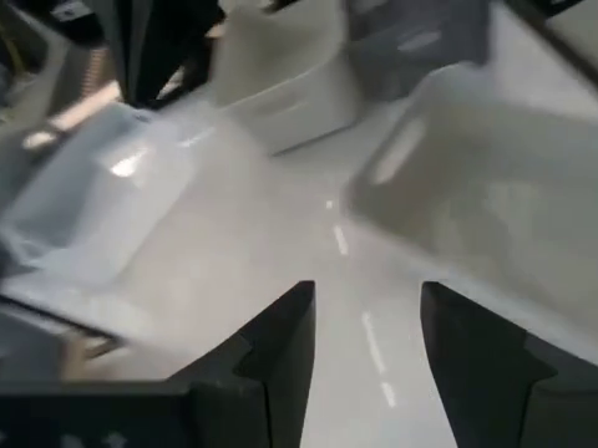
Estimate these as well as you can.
Determine whether the whitish basket at x=542, y=237 is within 10 cm of the end-effector fingertips. no
